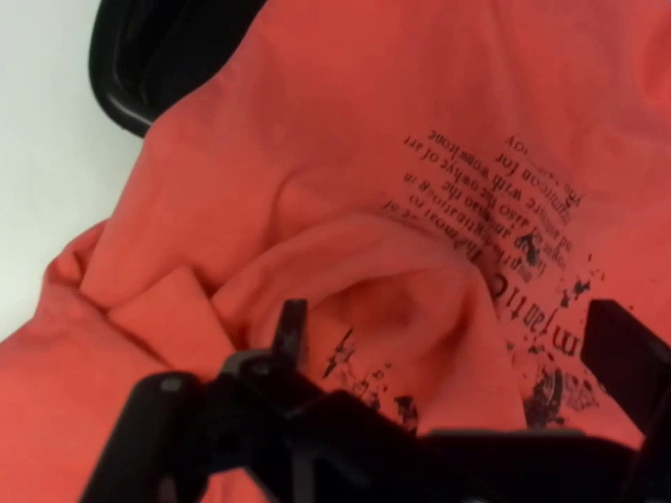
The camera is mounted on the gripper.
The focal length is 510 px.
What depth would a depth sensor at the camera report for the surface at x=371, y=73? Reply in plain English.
Its depth is about 26.0 centimetres.
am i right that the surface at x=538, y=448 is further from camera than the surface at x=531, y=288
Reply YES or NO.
NO.
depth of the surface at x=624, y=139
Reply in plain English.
That's 24.9 centimetres.
